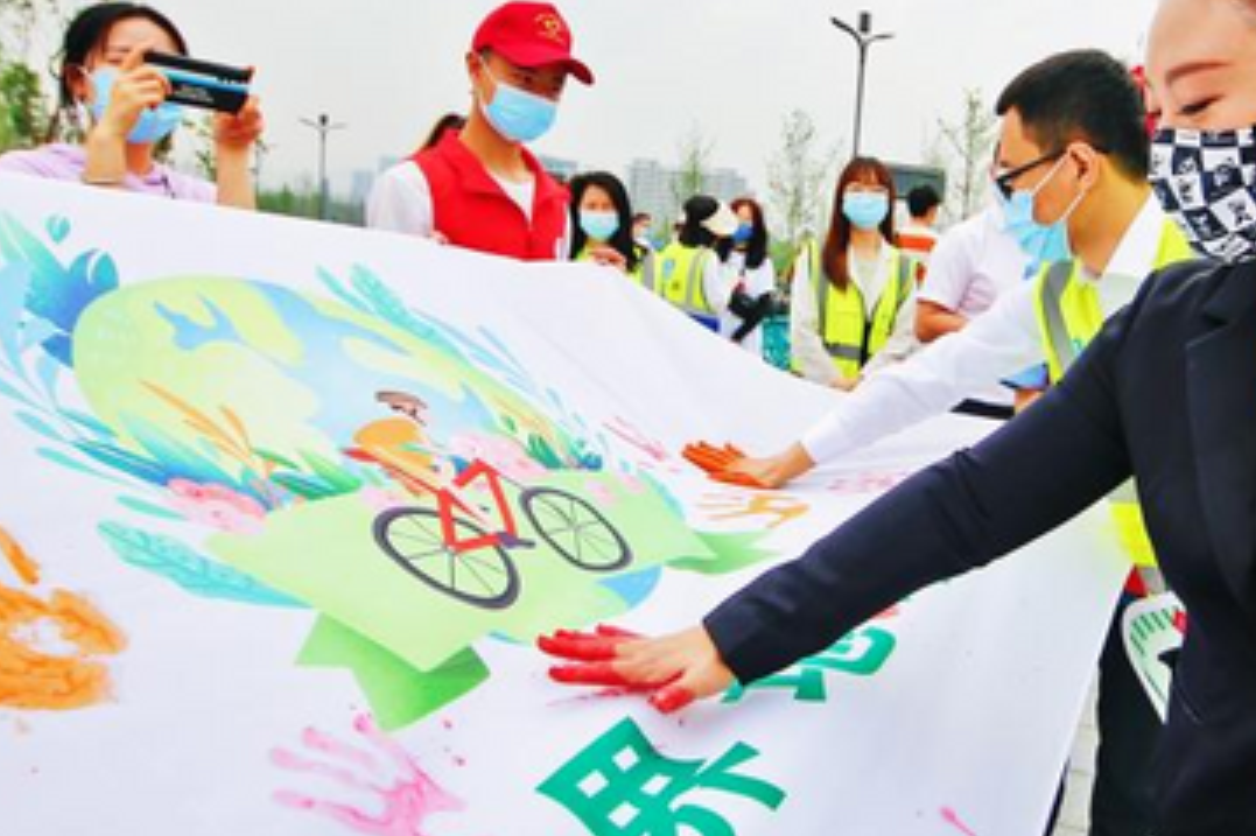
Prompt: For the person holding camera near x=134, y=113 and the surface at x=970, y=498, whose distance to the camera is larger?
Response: the person holding camera near x=134, y=113

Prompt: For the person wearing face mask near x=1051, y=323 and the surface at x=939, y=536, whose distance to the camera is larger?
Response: the person wearing face mask near x=1051, y=323

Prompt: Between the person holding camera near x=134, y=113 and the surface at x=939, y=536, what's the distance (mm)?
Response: ~1647 millimeters

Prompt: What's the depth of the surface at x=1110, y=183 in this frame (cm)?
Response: ~219.5 centimeters

